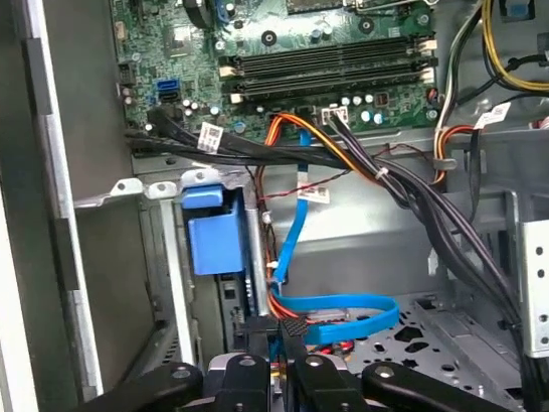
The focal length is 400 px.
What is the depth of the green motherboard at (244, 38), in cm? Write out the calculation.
Actual size ≈ 24.1 cm
Endpoints: (116, 38), (430, 38)
Apparent size = 430 - 116 = 314 px
Depth = focal length * actual size / apparent size = 400 * 24.1 / 314 = 30.7 cm
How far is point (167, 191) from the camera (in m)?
0.179
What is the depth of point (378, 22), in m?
0.308
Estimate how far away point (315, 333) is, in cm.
16.7
